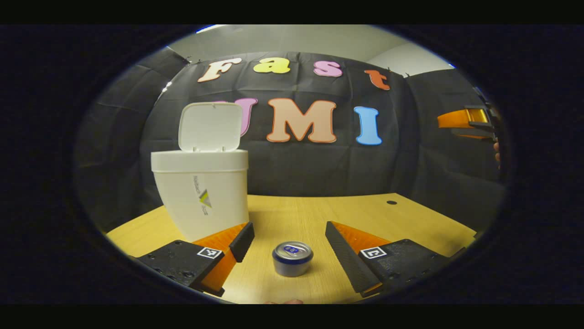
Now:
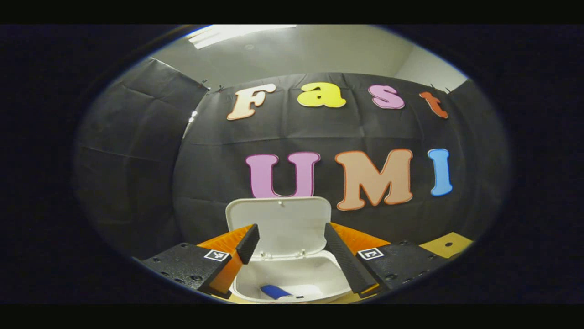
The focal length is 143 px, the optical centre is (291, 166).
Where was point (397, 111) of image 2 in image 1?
[332, 78]
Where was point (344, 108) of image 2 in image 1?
[286, 74]
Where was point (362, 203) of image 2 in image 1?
[287, 136]
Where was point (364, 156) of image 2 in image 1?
[291, 102]
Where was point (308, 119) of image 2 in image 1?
[257, 80]
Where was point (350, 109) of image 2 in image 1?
[291, 74]
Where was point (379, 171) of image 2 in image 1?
[303, 113]
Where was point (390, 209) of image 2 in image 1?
[315, 147]
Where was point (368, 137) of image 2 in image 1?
[299, 91]
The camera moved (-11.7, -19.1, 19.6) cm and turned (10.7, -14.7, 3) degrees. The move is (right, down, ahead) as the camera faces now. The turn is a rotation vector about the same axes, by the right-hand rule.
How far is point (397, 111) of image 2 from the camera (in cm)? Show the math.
Same point in image 1: (332, 78)
Lens distortion: too large to triangulate
Depth ≈ 52.3 cm
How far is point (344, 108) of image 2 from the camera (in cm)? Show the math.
Same point in image 1: (286, 74)
Lens distortion: too large to triangulate
Depth ≈ 57.7 cm
